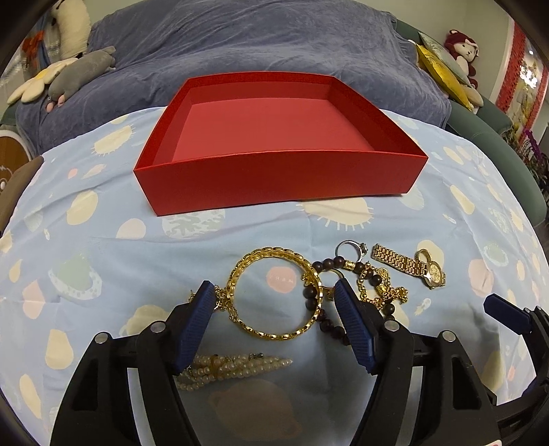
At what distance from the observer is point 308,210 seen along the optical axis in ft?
0.54

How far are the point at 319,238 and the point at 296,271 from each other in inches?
1.20

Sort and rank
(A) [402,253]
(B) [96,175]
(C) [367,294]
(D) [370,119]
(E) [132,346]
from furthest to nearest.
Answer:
(D) [370,119]
(B) [96,175]
(A) [402,253]
(C) [367,294]
(E) [132,346]

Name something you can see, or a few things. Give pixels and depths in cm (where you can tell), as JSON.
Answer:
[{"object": "pearl strand", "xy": [233, 369]}, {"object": "red box", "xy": [280, 172], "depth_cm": 14.2}, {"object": "planet-print cloth", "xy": [86, 247]}, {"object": "gold bangle", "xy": [279, 293]}, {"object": "gold watch", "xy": [412, 266], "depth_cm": 14.3}]

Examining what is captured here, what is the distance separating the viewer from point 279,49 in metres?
0.65

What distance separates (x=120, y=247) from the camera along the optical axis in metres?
0.13

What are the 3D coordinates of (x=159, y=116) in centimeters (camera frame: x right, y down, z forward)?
(-17.8, -17.4, 25.5)

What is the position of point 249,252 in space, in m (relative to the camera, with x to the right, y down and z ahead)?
(-0.017, 0.014, 0.140)

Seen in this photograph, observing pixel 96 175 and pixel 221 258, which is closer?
pixel 221 258

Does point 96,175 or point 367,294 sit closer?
point 367,294

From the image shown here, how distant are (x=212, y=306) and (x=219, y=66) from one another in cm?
75.9

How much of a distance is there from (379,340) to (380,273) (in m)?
0.08

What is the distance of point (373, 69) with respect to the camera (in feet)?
2.16

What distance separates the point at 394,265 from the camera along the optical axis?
0.467ft

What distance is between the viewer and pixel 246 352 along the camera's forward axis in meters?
0.10

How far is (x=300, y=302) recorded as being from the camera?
124 millimetres

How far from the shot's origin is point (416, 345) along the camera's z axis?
0.06 m

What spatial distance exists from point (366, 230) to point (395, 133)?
0.12 metres
